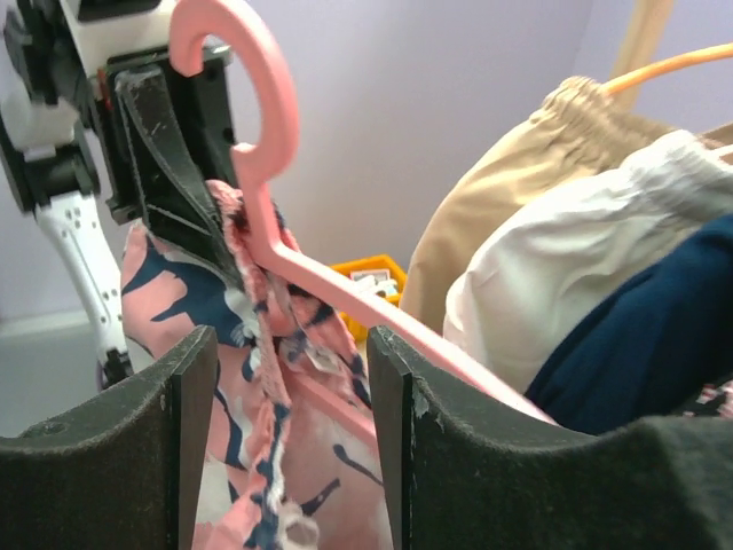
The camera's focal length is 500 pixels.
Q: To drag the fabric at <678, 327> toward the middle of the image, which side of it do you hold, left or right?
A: Left
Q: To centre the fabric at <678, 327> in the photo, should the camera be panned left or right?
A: Right
